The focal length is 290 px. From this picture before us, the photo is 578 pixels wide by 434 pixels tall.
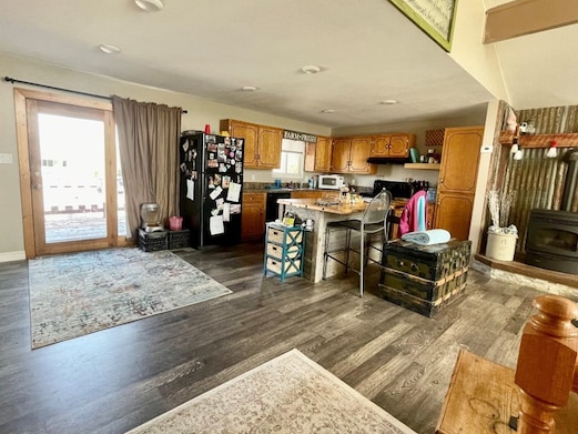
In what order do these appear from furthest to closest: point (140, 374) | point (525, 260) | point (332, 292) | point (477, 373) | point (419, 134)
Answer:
point (419, 134), point (525, 260), point (332, 292), point (140, 374), point (477, 373)

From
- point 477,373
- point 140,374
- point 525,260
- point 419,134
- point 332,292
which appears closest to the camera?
point 477,373

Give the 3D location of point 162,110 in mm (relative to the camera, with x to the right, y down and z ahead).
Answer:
(-1905, -1602, 4201)

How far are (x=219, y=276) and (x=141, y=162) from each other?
2179mm

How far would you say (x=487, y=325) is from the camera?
2.69 m

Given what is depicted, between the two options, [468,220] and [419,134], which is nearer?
[468,220]

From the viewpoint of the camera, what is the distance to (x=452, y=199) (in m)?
4.63

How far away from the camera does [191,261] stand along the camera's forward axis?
3.86m

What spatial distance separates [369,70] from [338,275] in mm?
2370

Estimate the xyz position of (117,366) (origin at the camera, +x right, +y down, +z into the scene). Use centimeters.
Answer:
(-111, 96, 182)

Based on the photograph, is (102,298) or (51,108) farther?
(51,108)

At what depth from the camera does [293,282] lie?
11.0ft

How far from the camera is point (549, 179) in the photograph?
4166 mm

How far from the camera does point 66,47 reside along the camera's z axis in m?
2.73

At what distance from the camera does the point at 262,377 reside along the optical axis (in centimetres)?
180

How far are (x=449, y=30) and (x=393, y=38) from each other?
567mm

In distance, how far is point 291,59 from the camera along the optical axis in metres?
2.80

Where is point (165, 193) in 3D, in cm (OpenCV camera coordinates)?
(-198, -38, 450)

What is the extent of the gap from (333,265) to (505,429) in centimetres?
259

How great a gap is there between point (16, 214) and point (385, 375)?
4387 mm

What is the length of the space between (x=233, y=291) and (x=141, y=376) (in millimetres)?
1294

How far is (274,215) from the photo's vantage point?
562 cm

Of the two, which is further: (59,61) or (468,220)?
(468,220)
